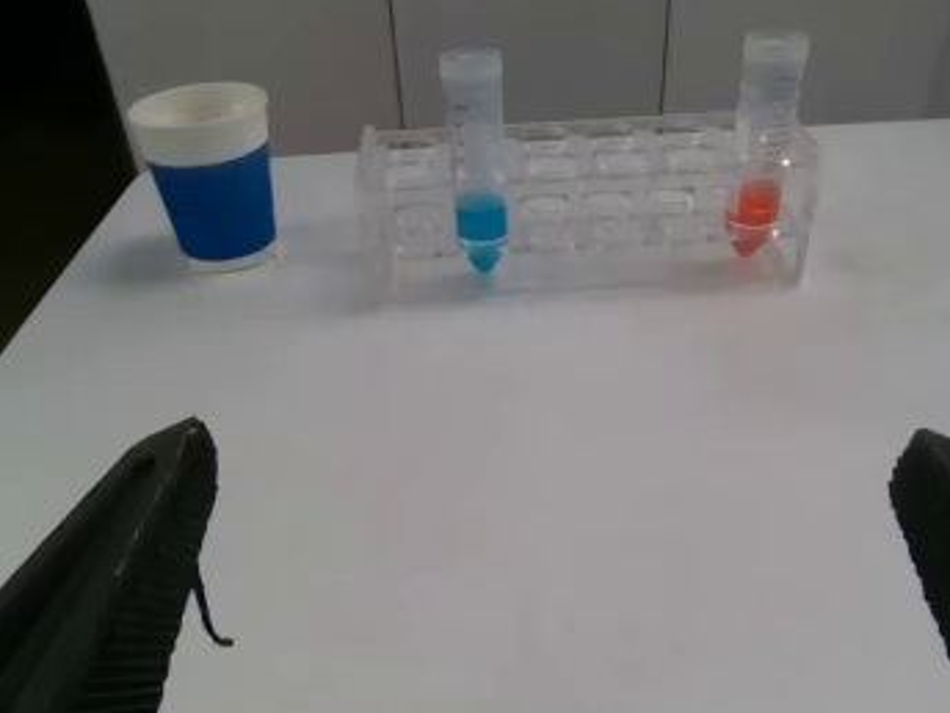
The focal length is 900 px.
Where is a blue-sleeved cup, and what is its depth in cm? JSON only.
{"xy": [194, 120], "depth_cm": 52.2}
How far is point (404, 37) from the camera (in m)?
1.291
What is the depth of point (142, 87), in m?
1.231
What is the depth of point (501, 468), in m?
0.386
